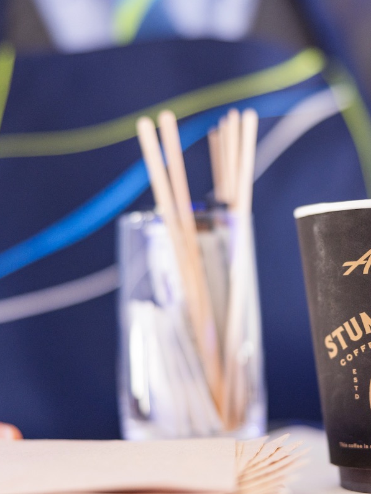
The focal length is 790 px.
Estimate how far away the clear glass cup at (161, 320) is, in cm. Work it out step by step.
Edges: (196, 211), (200, 436)
True span ≈ 14.4 cm
Span in pixels = √((200 - 196)² + (436 - 211)²) = 225 px
Distance from the camera = focal length · true span / span in pixels = 790 · 14.4 / 225 = 50.6 cm
